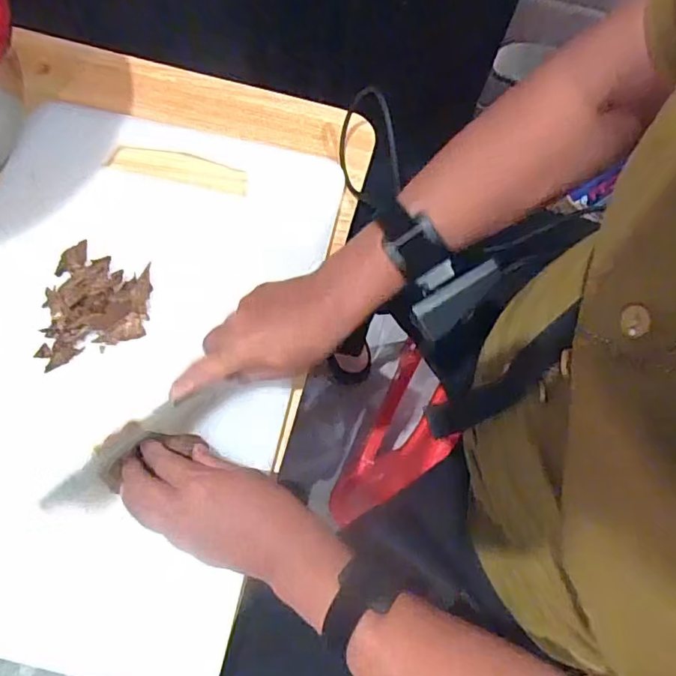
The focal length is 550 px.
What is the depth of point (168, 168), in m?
0.538
